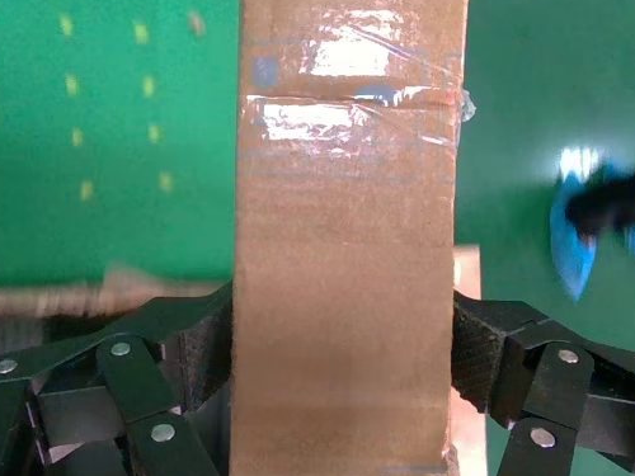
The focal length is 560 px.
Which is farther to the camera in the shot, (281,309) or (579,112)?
(579,112)

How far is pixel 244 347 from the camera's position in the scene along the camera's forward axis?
12.5 cm

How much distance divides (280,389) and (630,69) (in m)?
0.870

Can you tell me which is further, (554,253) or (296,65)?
(554,253)

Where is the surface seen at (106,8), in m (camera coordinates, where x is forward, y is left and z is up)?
(0.534, 0.205, 0.223)

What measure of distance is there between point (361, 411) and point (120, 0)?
0.533 meters

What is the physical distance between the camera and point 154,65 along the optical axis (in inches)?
21.41

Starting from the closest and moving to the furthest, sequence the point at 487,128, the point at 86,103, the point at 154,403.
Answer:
the point at 154,403
the point at 86,103
the point at 487,128

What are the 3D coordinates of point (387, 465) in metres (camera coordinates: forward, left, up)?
(0.127, -0.016, -0.053)

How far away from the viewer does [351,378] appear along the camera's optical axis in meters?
0.126

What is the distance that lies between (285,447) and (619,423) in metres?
0.069

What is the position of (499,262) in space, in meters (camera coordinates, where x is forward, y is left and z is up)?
(0.743, -0.242, -0.032)

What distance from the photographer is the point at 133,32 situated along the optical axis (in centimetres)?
54.0

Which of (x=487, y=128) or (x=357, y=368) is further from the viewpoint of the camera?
(x=487, y=128)

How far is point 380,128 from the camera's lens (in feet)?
0.404

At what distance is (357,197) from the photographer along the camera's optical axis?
0.124 meters

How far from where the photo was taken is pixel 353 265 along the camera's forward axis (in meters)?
0.125

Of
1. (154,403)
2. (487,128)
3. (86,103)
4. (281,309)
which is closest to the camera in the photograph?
(154,403)

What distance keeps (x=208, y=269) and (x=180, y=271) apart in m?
0.027

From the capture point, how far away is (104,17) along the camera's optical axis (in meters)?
0.534

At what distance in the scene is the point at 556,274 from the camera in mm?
765

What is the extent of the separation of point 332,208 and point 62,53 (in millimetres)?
497

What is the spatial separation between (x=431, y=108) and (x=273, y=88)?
0.115ft
